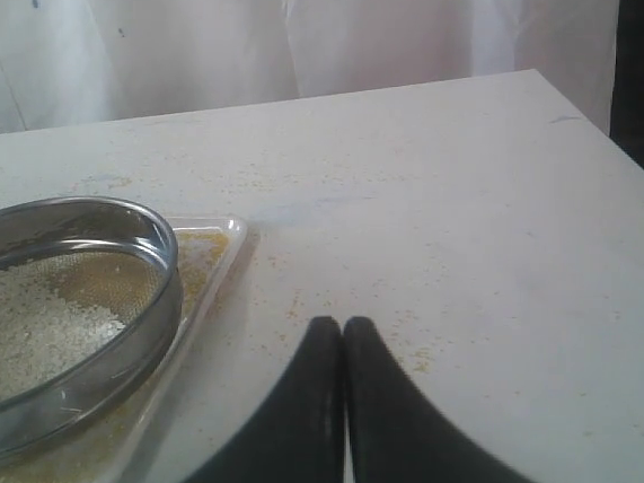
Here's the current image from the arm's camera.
> Determine whether point 570,459 is located at a distance greater than 20 cm from the camera. Yes or no?
yes
> Distance between point 214,151 and point 75,307 please
Use cm. Round it.
25 cm
> From this vantage point, how far off is point 75,307, in cm? Round it.
41 cm
> From the camera's point of view, is point 327,129 more than 90 cm away? Yes or no?
no
> As seen in the photo, which lies farther from the camera: point 214,151 or point 159,256?
point 214,151
